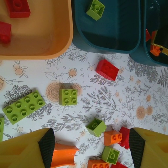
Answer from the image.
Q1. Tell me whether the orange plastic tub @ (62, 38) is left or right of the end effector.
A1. That's left.

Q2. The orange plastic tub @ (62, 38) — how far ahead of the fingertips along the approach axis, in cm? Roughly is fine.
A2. About 19 centimetres.

